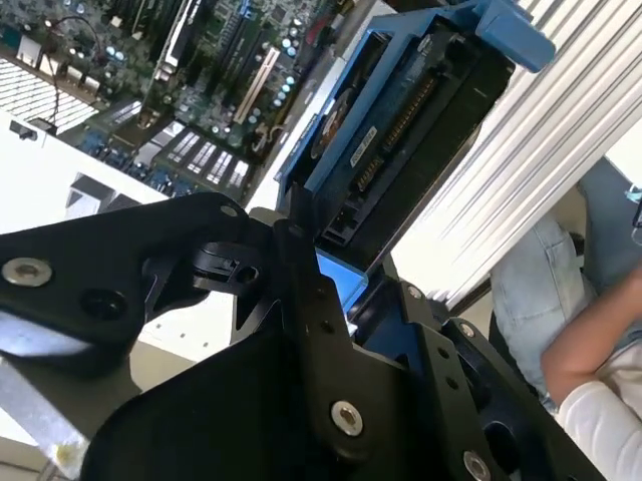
Say whether the spot at pixel column 53, row 317 sits closer to the lens than the spot at pixel column 619, row 221 does. -> yes
Determine whether the spot at pixel column 323, row 327 is positioned farther from the camera than the spot at pixel column 597, row 139. -> no
Can you tell me which is farther away, the spot at pixel column 252, row 205 or the spot at pixel column 525, row 281? -> the spot at pixel column 525, row 281
Need depth of the spot at pixel column 614, row 389 from the camera. -> about 77.2 cm
